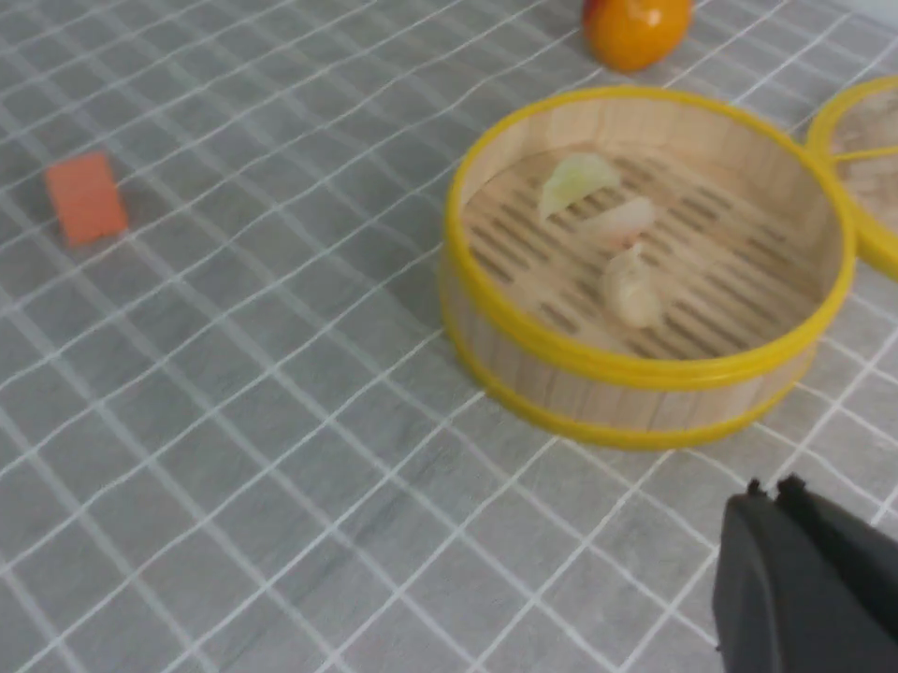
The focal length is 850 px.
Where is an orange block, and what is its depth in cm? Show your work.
Pixel: (82, 190)
Edge pixels: (73, 159), (98, 237)
Apparent size = √((98 - 73)² + (237 - 159)²) = 82 px
Physical size ≈ 5.1 cm
Depth = focal length · physical size / apparent size = 850 · 5.1 / 82 = 52.9 cm
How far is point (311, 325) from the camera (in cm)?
50.2
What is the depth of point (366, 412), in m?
0.46
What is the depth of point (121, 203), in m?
0.57
